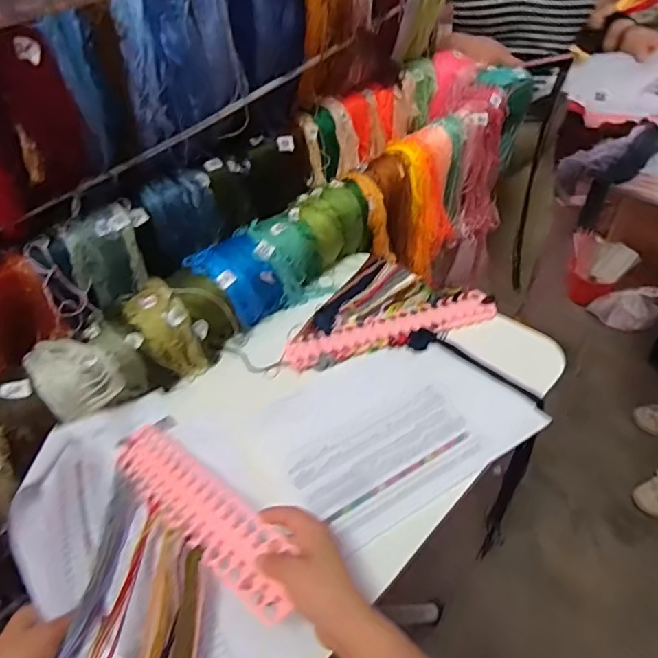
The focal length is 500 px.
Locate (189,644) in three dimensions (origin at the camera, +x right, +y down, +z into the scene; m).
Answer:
(-0.115, 0.259, 0.412)

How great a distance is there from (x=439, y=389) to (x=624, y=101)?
5.320ft

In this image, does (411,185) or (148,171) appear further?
(411,185)

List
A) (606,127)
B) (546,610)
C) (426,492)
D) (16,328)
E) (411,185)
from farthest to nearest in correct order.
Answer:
(606,127) > (546,610) > (411,185) > (16,328) > (426,492)

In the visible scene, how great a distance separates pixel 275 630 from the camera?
443mm

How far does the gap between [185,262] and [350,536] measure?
0.414 m

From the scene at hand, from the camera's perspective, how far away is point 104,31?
589 mm

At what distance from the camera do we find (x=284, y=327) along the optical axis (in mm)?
713

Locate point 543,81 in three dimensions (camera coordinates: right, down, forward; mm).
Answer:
(490, -565, 1146)

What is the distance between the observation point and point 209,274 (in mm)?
668

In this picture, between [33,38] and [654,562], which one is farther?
[654,562]

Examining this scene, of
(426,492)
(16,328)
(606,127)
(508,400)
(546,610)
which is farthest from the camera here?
(606,127)

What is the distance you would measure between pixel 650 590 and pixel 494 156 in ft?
4.093

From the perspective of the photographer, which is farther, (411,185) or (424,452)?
(411,185)

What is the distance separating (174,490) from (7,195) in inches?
16.69

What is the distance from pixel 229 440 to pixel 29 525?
0.210 meters

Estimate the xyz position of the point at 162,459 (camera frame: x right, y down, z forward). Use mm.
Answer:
(-182, 143, 549)

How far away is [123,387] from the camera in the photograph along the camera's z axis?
603 millimetres

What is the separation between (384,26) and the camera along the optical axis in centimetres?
85.5

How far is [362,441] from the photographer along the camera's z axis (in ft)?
1.887

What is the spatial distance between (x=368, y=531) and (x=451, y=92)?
2.868 feet

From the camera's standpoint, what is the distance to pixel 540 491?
1.446 metres

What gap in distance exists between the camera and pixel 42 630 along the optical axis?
0.413 m
